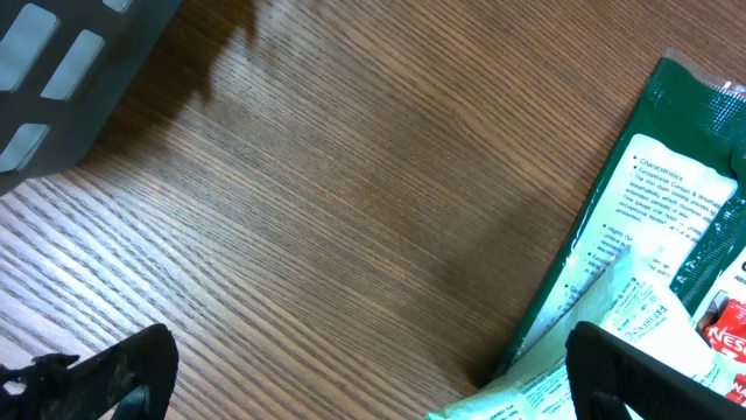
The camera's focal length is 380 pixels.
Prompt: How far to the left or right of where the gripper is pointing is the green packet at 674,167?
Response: Maybe 141 mm to the right.

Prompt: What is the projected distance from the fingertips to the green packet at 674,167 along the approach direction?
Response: 96 mm along the approach axis.

